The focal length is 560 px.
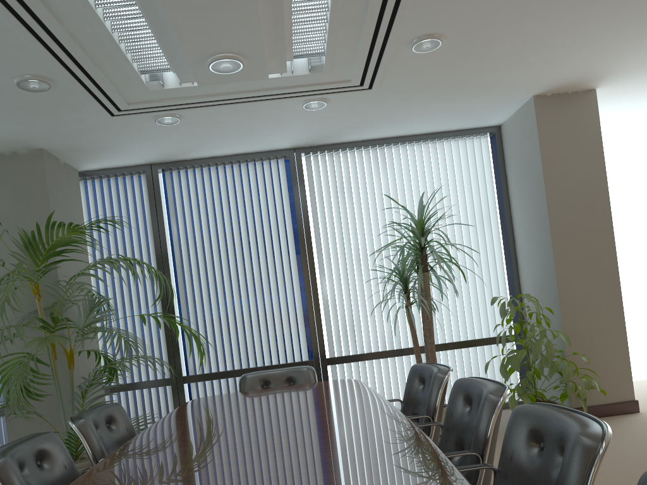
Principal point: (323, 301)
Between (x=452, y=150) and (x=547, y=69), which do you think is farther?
(x=452, y=150)

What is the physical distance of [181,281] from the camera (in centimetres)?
595

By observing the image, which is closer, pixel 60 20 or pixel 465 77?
pixel 60 20

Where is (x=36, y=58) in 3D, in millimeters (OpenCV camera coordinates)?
(-1740, -1475, 3376)

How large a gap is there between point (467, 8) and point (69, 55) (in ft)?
8.01

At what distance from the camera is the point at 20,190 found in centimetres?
496

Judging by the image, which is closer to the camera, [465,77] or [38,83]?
[38,83]

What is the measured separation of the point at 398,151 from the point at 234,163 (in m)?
1.78

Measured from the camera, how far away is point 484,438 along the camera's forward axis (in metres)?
2.51

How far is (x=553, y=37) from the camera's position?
3.97m

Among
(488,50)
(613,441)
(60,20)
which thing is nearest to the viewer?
(60,20)

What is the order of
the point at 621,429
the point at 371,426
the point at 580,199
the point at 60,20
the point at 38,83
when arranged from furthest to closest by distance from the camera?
the point at 580,199 → the point at 621,429 → the point at 38,83 → the point at 60,20 → the point at 371,426

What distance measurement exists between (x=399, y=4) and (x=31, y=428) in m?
4.49

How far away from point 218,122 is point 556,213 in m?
3.18

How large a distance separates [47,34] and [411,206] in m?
3.91

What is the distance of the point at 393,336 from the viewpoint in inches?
239

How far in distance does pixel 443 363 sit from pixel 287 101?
3.20 metres

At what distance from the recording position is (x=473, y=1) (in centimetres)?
334

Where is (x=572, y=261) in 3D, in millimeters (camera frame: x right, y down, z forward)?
(2306, -377, 5168)

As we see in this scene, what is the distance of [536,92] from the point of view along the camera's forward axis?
5098 millimetres

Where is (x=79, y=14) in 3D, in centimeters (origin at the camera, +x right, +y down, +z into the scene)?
(-130, -153, 297)

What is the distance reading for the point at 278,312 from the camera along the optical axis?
599cm

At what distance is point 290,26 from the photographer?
3.36 metres
